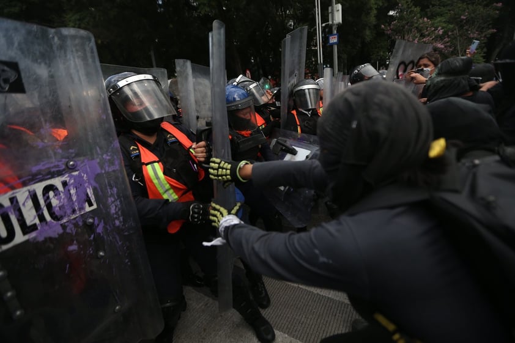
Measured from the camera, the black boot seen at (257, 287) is 5.9 feet away.
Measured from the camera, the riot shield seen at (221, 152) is 4.1 feet away.
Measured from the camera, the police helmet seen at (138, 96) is 4.6 feet away.
